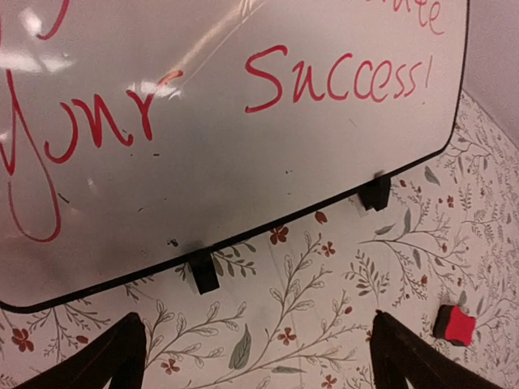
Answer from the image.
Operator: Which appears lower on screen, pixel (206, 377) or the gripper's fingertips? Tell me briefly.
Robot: Pixel (206, 377) is lower in the image.
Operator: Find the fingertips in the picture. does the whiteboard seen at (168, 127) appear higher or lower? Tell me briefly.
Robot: In the picture, the whiteboard seen at (168, 127) appears higher than the fingertips.
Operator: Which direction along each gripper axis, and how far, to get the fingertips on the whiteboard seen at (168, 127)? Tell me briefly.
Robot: Go 3.9 centimeters left, 6.3 centimeters up and 5.3 centimeters forward.
